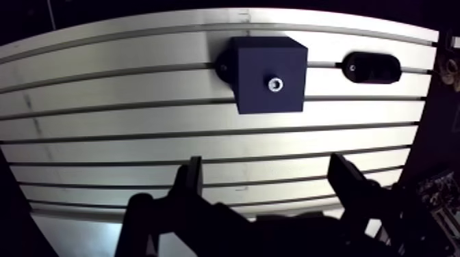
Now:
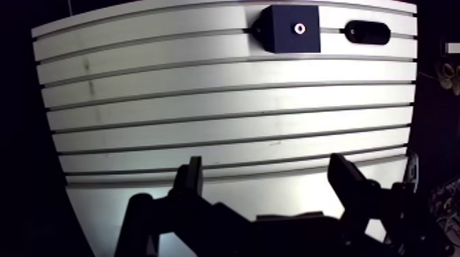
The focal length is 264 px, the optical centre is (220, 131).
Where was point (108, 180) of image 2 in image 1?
[70, 210]
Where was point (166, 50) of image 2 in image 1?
[110, 90]
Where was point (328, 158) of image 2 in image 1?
[303, 202]
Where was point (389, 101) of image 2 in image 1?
[383, 144]
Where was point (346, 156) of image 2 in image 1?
[324, 199]
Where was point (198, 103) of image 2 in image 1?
[152, 148]
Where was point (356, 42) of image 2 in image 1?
[355, 81]
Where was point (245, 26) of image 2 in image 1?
[207, 59]
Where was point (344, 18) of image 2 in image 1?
[343, 48]
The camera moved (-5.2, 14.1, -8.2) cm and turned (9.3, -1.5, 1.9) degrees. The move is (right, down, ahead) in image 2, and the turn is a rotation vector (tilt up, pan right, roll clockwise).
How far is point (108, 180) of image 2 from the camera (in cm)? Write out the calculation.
Match in image 1: (70, 210)
Lens distortion: too large to triangulate
Depth by eye ≈ 51.5 cm
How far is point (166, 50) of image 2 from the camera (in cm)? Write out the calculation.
Match in image 1: (110, 90)
Lens distortion: too large to triangulate
Depth by eye ≈ 43.0 cm
